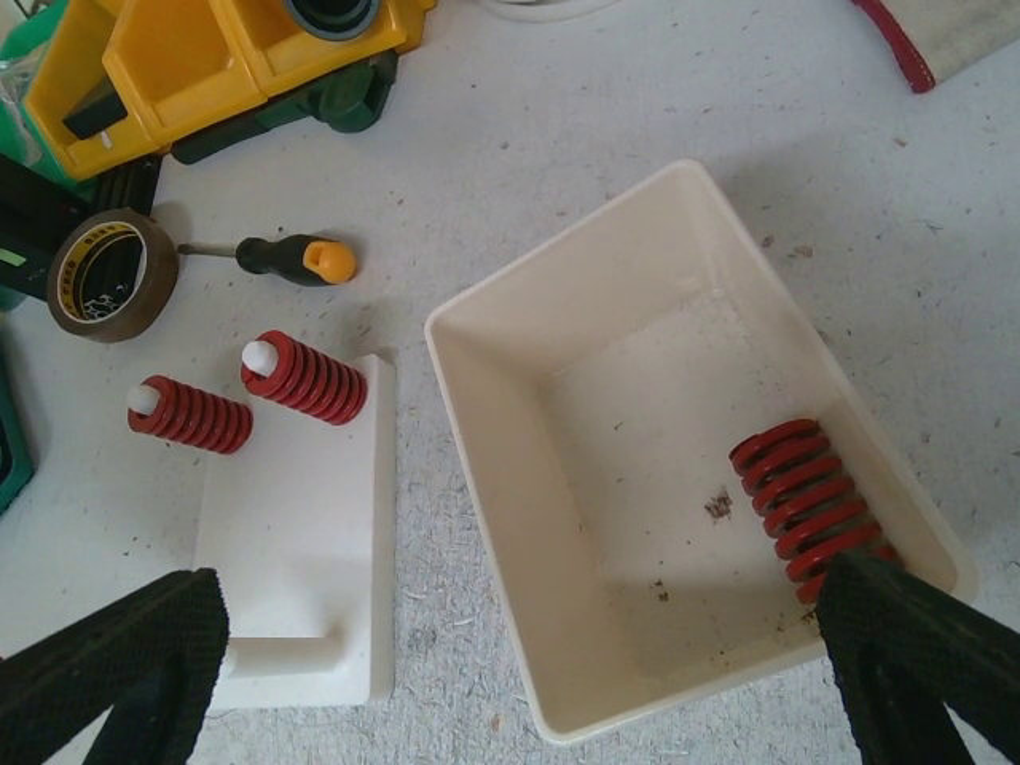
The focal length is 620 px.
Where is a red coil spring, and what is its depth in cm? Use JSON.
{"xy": [309, 381], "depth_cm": 27.4}
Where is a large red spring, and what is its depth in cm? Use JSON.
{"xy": [794, 478], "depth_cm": 18.5}
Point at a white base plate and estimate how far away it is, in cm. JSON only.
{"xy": [295, 526], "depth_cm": 29.6}
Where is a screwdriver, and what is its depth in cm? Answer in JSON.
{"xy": [309, 262], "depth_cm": 34.0}
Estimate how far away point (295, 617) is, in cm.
27.6
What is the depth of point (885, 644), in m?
0.079
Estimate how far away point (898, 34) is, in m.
0.239
